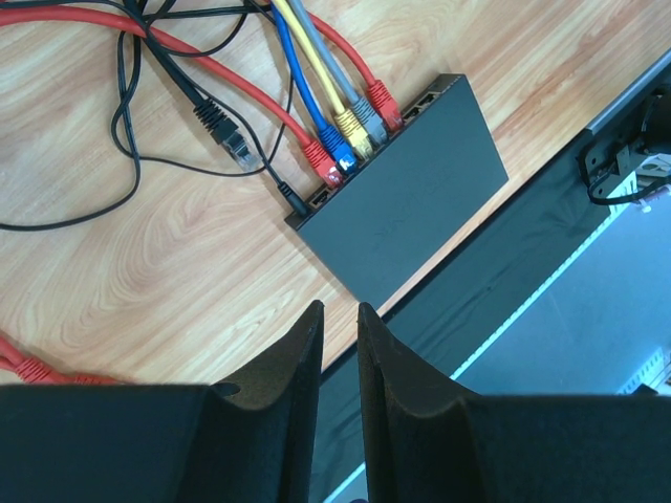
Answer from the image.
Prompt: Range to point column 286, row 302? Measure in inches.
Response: In this image, the depth of point column 286, row 302 is roughly 12.2 inches.

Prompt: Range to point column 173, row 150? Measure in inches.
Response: In this image, the depth of point column 173, row 150 is roughly 9.4 inches.

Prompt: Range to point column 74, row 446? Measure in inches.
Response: In this image, the depth of point column 74, row 446 is roughly 1.2 inches.

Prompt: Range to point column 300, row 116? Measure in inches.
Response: In this image, the depth of point column 300, row 116 is roughly 10.4 inches.

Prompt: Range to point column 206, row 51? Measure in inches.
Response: In this image, the depth of point column 206, row 51 is roughly 8.9 inches.

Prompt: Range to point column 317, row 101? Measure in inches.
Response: In this image, the depth of point column 317, row 101 is roughly 10.5 inches.

